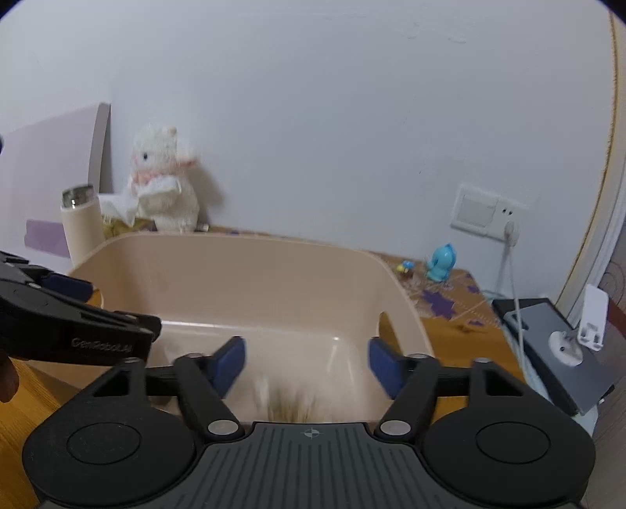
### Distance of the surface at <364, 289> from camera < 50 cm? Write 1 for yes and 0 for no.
1

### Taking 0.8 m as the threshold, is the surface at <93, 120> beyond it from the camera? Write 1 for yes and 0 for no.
0

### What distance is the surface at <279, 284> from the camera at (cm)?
~31.9 cm

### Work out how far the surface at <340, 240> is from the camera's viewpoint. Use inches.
~23.3 in

